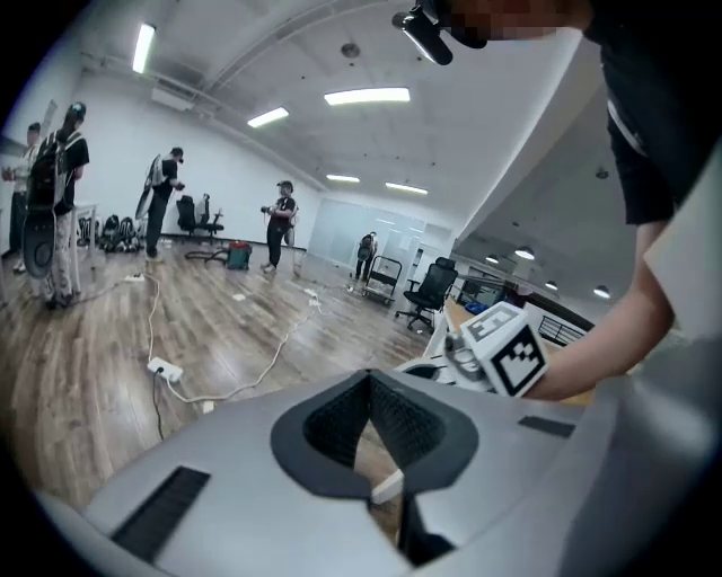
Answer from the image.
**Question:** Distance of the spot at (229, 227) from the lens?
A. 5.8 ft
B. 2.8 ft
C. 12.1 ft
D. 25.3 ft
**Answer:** C. 12.1 ft

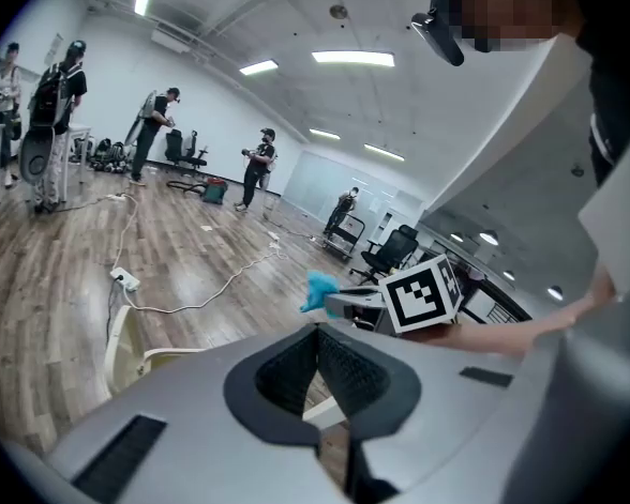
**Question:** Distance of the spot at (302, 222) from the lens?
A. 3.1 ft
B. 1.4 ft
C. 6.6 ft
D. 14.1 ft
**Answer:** D. 14.1 ft

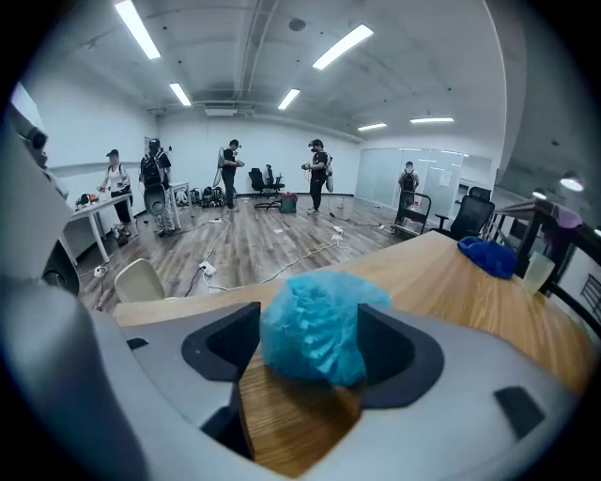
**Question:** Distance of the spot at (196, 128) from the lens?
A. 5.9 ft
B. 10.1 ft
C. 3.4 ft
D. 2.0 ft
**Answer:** B. 10.1 ft

